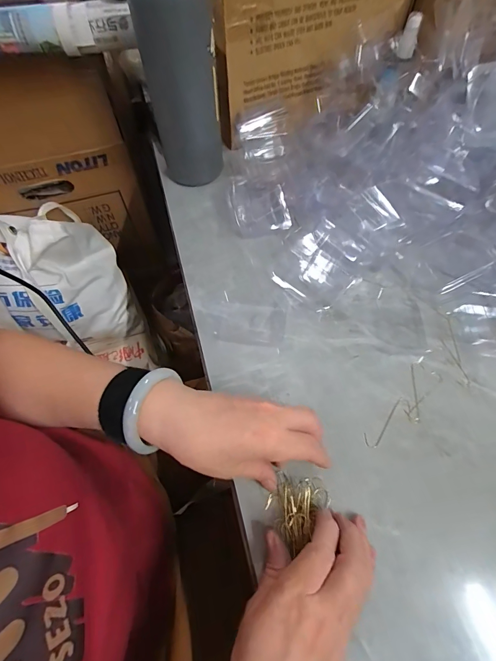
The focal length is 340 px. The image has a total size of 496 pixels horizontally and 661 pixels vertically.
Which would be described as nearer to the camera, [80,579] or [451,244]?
[80,579]

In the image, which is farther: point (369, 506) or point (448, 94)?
point (448, 94)

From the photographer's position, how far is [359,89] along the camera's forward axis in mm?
491

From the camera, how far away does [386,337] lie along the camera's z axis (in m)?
0.37

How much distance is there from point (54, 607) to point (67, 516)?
4.9cm

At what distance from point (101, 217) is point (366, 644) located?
28.87 inches

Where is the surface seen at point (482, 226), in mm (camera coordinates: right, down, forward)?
(286, -127, 410)

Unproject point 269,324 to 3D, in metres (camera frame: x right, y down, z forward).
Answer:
(0.025, -0.007, 0.383)

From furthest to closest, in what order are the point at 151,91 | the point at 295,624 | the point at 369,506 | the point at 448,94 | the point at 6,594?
the point at 151,91
the point at 448,94
the point at 369,506
the point at 295,624
the point at 6,594

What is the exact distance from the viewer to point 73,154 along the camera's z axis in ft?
1.81

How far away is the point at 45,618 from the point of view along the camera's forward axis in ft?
0.65

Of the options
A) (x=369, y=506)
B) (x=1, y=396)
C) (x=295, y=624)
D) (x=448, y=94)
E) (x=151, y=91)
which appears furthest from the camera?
(x=151, y=91)

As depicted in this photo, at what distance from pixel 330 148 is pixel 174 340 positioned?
457 mm

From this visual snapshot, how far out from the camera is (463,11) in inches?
16.41

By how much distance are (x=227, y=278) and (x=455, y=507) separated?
1.061 ft

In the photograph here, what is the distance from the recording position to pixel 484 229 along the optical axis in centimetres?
40.9

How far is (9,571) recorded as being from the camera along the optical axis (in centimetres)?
18.8

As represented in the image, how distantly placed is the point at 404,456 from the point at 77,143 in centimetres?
63.6

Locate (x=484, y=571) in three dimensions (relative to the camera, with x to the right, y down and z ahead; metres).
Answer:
(0.191, 0.195, 0.272)

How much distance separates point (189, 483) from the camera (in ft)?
1.68

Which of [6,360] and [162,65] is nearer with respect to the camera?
[6,360]

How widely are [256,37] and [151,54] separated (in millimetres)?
133

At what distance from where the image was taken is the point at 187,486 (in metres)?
0.51
